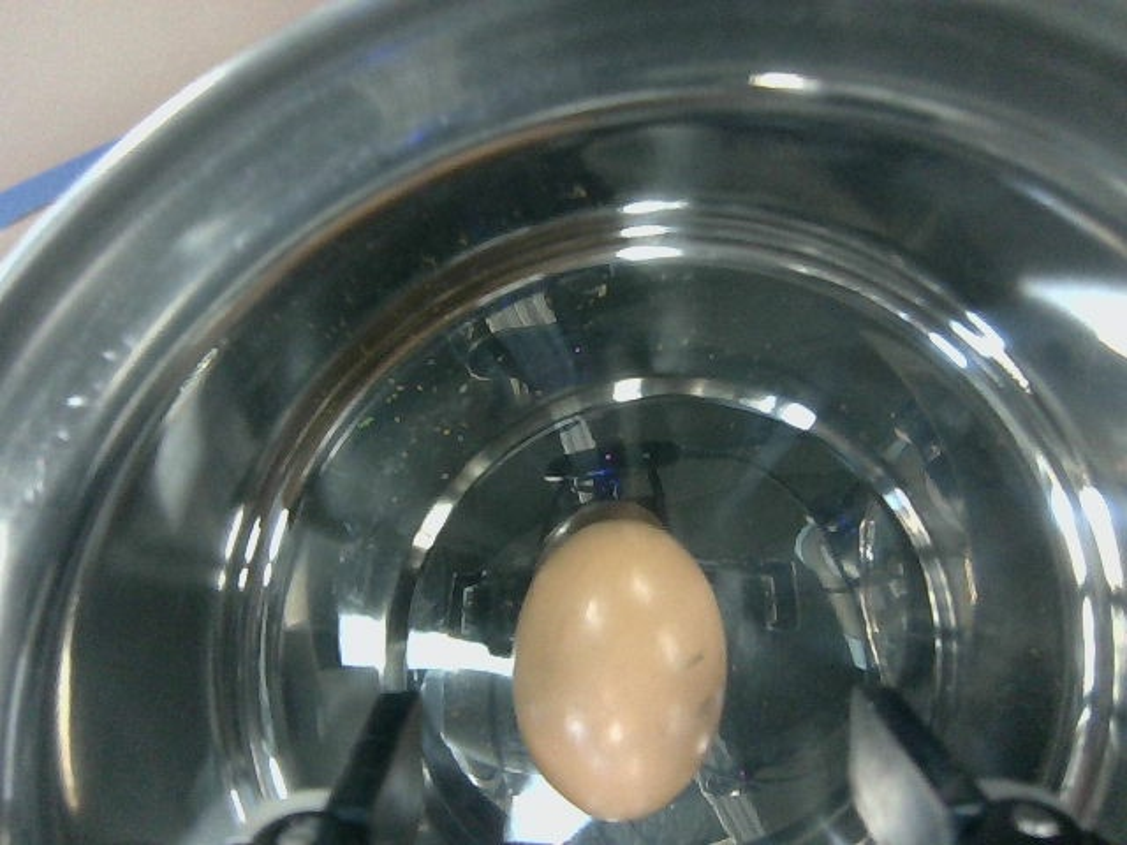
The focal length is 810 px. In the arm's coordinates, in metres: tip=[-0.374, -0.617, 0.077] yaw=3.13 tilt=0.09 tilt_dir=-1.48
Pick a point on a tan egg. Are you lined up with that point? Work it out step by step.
Tan egg: pixel (620, 669)
Where the gripper would land: (631, 717)
Offset right in the image ≈ -0.003 m
Offset up in the image ≈ 0.014 m
Image right, in the arm's axes = (cos(yaw), sin(yaw)) = (cos(3.13), sin(3.13)) = (-1.000, 0.012)
Image up, in the arm's axes = (-sin(yaw), cos(yaw)) = (-0.012, -1.000)
Move = offset right · image right + offset up · image up = -0.003 · (-1.000, 0.012) + 0.014 · (-0.012, -1.000) = (0.003, -0.014) m
Goal = tip + move = (-0.374, -0.617) + (0.003, -0.014) = (-0.371, -0.631) m
Distance to move = √(0.003² + (-0.014)²) = 0.014 m
Lined up (within 0.02 m)? 0.014 < 0.02, so yes
